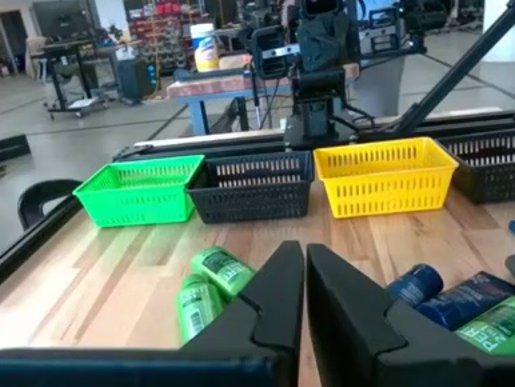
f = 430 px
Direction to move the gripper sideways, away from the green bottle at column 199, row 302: right.
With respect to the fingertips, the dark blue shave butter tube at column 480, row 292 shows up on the right side of the frame.
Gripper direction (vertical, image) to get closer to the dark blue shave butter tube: down.
